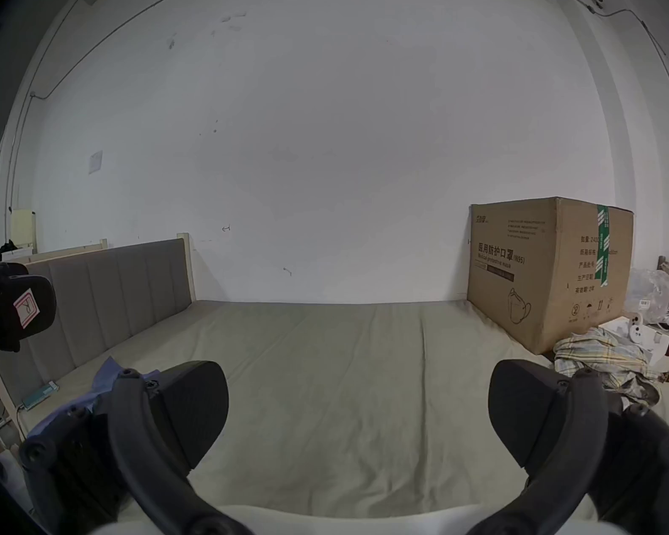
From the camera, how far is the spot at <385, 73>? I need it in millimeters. 950 mm
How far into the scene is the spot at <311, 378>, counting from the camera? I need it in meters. 0.592 m
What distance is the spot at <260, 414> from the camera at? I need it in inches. 17.9 in
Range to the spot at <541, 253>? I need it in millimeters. 552 mm
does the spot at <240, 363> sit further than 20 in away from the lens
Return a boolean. true
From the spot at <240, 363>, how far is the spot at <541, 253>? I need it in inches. 38.5 in
